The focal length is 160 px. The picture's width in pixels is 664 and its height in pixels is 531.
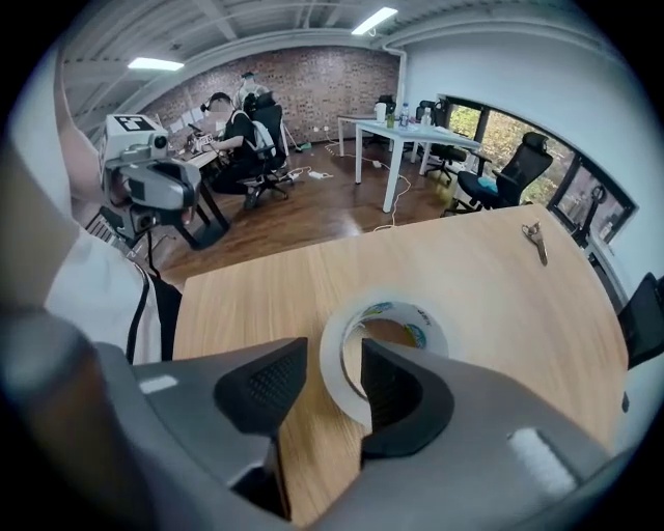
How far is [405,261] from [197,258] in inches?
70.59

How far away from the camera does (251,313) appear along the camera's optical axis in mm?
180

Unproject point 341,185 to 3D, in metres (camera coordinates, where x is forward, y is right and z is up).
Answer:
(1.791, 0.100, 0.967)

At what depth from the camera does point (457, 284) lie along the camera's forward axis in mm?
187

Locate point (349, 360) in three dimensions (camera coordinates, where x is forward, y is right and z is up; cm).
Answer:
(14.5, 1.6, -9.9)

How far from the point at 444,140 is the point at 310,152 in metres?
2.513

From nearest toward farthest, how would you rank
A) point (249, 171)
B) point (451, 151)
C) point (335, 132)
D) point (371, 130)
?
point (371, 130), point (249, 171), point (451, 151), point (335, 132)

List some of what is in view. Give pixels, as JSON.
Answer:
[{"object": "keys", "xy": [536, 236]}]

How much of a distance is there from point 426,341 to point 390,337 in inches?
1.51

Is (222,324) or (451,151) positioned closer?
(222,324)

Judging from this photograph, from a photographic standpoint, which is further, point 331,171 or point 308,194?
point 331,171

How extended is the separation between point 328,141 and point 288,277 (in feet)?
13.739

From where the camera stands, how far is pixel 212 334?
0.163 metres

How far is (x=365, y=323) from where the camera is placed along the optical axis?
16.4cm

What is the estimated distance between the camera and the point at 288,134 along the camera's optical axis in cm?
279.4

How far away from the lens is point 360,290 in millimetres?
194

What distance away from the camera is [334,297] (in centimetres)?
19.1

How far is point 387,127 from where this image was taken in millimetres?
958
